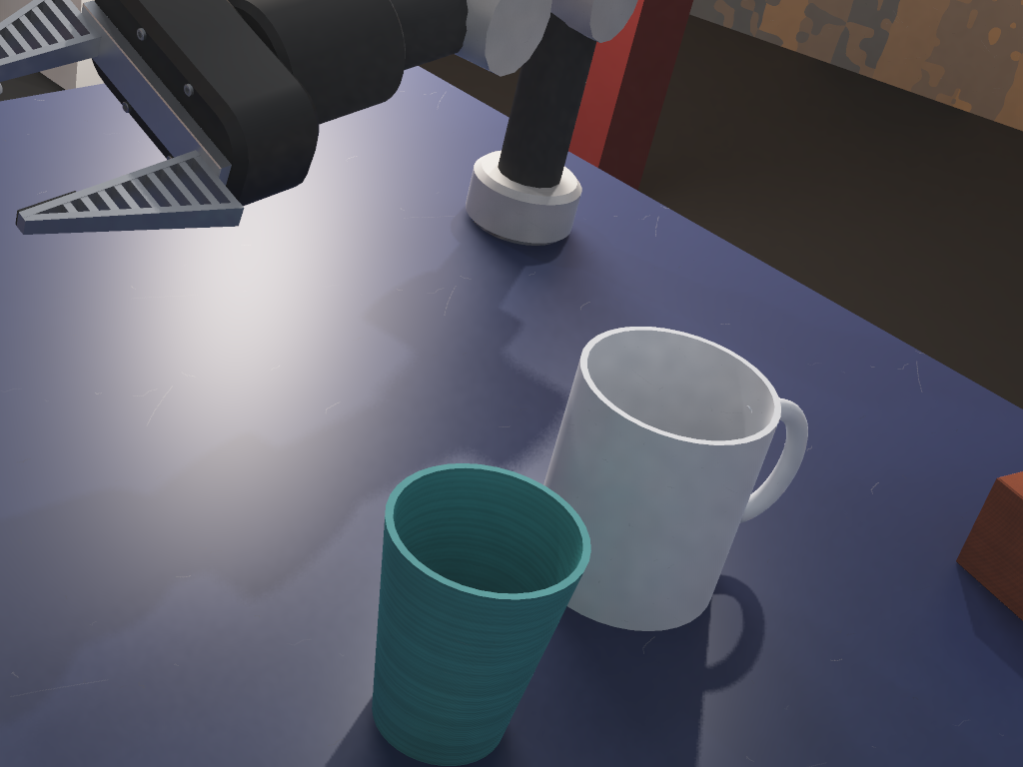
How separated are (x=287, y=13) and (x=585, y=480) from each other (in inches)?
9.26

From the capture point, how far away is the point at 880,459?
82.9 centimetres

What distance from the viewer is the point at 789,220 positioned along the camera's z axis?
2.606 m

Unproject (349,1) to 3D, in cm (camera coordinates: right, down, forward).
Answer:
(-7.1, -16.7, 66.1)

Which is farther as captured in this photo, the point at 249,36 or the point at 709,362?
the point at 709,362

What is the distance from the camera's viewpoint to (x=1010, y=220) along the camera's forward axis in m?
2.827

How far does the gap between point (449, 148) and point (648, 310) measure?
0.217 meters

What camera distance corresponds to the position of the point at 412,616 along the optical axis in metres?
0.534

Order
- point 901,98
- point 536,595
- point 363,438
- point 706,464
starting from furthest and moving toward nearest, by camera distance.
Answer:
point 901,98 → point 363,438 → point 706,464 → point 536,595

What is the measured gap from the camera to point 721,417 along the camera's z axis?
2.266 feet

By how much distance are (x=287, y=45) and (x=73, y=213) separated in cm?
12.2

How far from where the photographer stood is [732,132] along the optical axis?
2890mm

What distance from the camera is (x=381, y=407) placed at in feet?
2.511

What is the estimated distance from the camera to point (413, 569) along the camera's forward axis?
1.713ft

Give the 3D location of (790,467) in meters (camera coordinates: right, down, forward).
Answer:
(0.130, 0.039, 0.703)

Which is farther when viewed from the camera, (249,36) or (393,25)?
(393,25)

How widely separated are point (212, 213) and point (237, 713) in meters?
0.195
